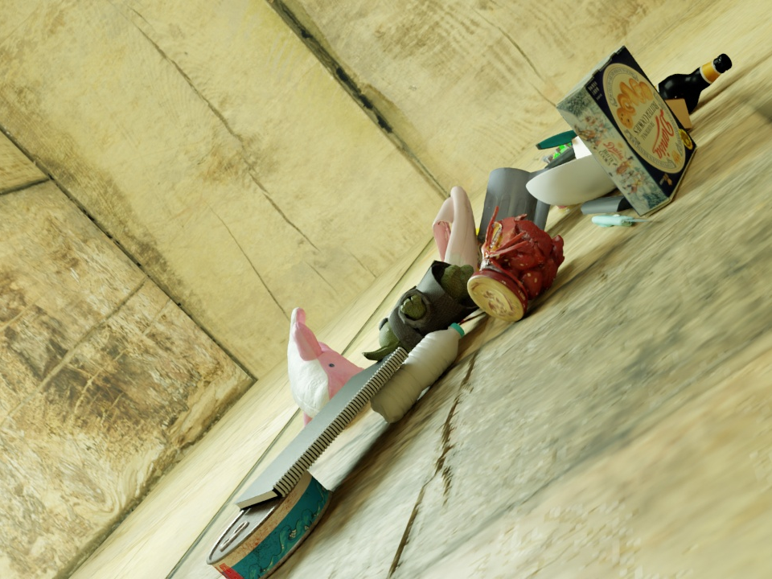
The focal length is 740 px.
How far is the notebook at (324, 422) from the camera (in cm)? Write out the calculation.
Opposite edges: (400, 347), (252, 505)
Physical size parallel to the image plane ≈ 23.6 cm
Size in pixels = √((400 − 252)² + (505 − 347)²) = 216 px
Depth = focal length × physical size ÷ size in pixels = 740 × 23.6 ÷ 216 = 80.9 cm
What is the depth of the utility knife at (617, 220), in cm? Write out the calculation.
Opposite edges: (592, 222), (651, 220)
Physical size parallel to the image plane ≈ 6.3 cm
Size in pixels = √((651 − 592)² + (222 − 220)²) = 59 px
Depth = focal length × physical size ÷ size in pixels = 740 × 6.3 ÷ 59 = 79.0 cm
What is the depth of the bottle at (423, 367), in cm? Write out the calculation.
Opposite edges: (460, 326), (379, 413)
Physical size parallel to the image plane ≈ 13.7 cm
Size in pixels = √((460 − 379)² + (413 − 326)²) = 119 px
Depth = focal length × physical size ÷ size in pixels = 740 × 13.7 ÷ 119 = 85.2 cm
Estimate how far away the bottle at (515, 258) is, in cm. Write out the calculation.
Opposite edges: (534, 223), (491, 317)
Physical size parallel to the image plane ≈ 11.2 cm
Size in pixels = √((534 − 491)² + (317 − 223)²) = 103 px
Depth = focal length × physical size ÷ size in pixels = 740 × 11.2 ÷ 103 = 80.5 cm
